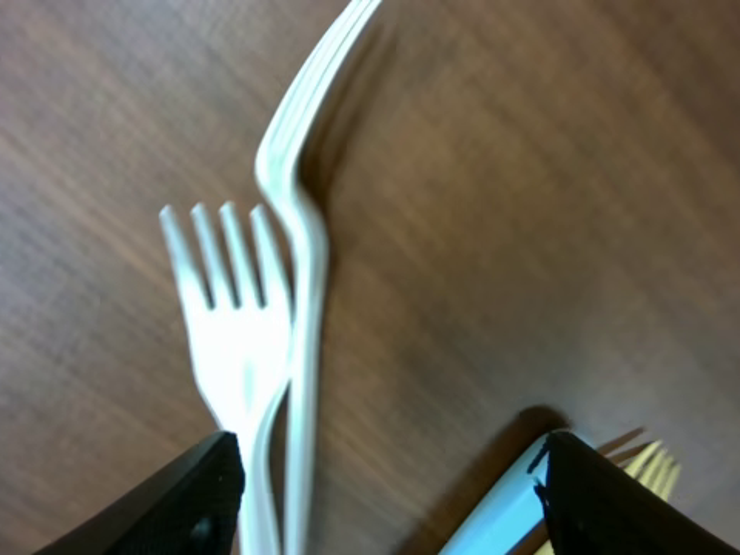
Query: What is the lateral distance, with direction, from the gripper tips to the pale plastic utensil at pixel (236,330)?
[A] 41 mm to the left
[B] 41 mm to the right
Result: A
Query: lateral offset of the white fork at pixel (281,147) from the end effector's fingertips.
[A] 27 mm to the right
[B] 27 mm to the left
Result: B
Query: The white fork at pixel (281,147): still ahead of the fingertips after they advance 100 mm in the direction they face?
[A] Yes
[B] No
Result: B
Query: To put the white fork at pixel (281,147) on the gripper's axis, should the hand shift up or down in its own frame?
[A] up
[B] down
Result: A
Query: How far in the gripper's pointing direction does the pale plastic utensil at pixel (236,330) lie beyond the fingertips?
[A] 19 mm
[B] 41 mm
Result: B
